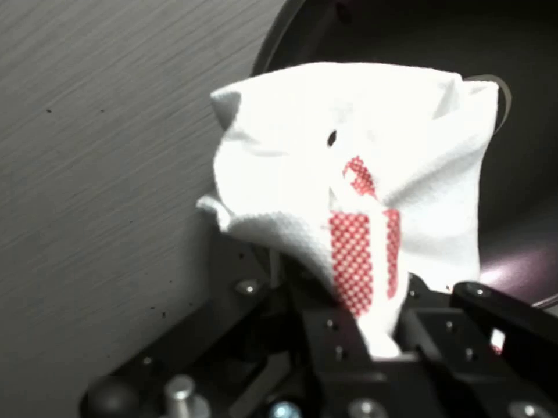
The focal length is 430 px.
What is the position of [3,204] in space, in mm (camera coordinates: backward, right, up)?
(-282, -190, 3)

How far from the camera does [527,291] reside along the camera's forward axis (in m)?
0.224

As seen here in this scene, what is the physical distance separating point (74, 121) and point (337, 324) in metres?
0.225

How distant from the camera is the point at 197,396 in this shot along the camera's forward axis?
83 millimetres

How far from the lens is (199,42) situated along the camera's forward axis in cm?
24.2

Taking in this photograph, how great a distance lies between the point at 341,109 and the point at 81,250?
25.0cm

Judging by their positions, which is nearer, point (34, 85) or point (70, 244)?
point (34, 85)

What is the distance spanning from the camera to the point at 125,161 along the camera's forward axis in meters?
0.278

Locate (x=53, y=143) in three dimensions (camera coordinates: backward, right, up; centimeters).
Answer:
(-26.2, -14.3, 4.2)

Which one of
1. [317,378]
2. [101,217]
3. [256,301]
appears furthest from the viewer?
[101,217]

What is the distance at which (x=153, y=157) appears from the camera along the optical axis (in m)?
0.279

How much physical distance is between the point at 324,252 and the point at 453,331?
0.115 ft

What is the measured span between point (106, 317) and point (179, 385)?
311 millimetres

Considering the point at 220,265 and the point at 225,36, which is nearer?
the point at 225,36

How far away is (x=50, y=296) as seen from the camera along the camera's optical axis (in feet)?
1.101

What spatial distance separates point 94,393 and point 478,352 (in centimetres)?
7.8

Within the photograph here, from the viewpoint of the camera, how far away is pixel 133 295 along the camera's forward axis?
34.9 centimetres

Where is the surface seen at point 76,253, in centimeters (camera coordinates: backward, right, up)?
(-31.6, -15.5, -3.4)

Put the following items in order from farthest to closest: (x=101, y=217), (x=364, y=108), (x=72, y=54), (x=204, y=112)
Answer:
(x=101, y=217) → (x=204, y=112) → (x=72, y=54) → (x=364, y=108)

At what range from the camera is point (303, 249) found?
11.5cm

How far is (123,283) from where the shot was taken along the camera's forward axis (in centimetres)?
34.0

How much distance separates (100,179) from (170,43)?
4.10 inches

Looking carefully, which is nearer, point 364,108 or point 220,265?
point 364,108
